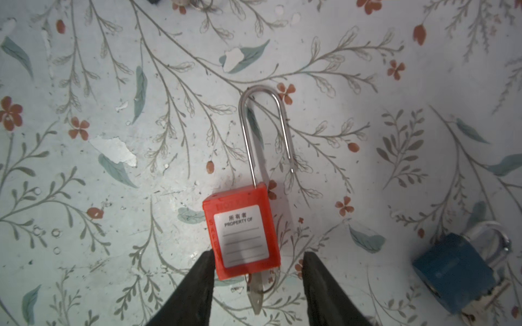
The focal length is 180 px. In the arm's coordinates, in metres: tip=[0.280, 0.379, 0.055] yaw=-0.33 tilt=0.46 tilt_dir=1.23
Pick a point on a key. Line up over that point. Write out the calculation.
Key: pixel (255, 296)
Going straight down, the gripper lands at: (257, 248)
Gap right in the picture: about -0.001 m
Gap up in the picture: about -0.041 m
Picture right, in the arm's axes = (cos(yaw), sin(yaw)) = (cos(-0.33), sin(-0.33)) = (0.946, -0.324)
Picture up, in the arm's axes = (-sin(yaw), cos(yaw)) = (0.324, 0.946)
Move = gap right * picture right + gap up * picture up = -0.001 * (0.946, -0.324) + (-0.041) * (0.324, 0.946) = (-0.014, -0.038) m
New position = tip + move = (0.280, 0.379) + (-0.014, -0.038) = (0.266, 0.341) m
Distance to move = sqrt((-0.014)^2 + (-0.038)^2) = 0.040 m
Lined up already (within 0.02 m)? 0.040 >= 0.02, so no
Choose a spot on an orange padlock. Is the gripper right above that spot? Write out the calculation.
Orange padlock: pixel (242, 234)
Going straight down, the gripper lands at: (257, 248)
Gap right in the picture: about -0.008 m
Gap up in the picture: about 0.008 m
Picture right, in the arm's axes = (cos(yaw), sin(yaw)) = (cos(-0.33), sin(-0.33)) = (0.946, -0.324)
Picture up, in the arm's axes = (-sin(yaw), cos(yaw)) = (0.324, 0.946)
Move = gap right * picture right + gap up * picture up = -0.008 * (0.946, -0.324) + 0.008 * (0.324, 0.946) = (-0.005, 0.010) m
New position = tip + move = (0.280, 0.379) + (-0.005, 0.010) = (0.275, 0.389) m
Distance to move = sqrt((-0.005)^2 + 0.010^2) = 0.011 m
Lined up (within 0.02 m)? 0.011 < 0.02, so yes
